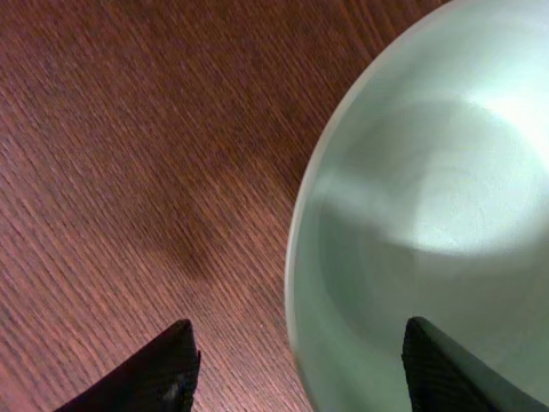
camera to the spot at pixel (279, 295) distance pls
(in millimetres) Return JSON. -> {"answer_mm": 118}
In three-dimensional space, how far apart are the spot at pixel (388, 36) and the spot at pixel (328, 76) (millimetres)? Return JSON. -> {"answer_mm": 24}
Estimate the camera's range to the spot at pixel (270, 33). (in millimetres) Return JSON. -> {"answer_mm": 111}
distance camera the spot at pixel (135, 32)
(in millimetres) Return JSON. -> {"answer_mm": 108}
In this picture, how far from the camera is the spot at pixel (328, 76) (millimetres)? Return JSON. -> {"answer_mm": 114}
Give the depth of the spot at pixel (196, 77) relative to the camera. (in millimetres) Return JSON. -> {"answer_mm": 110}
How far back from the lens is the spot at pixel (388, 36) (millimetres)? Return JSON. -> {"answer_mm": 115}
Tell me the distance between the camera and the spot at pixel (95, 159). (in millimetres) Return JSON. -> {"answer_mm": 109}
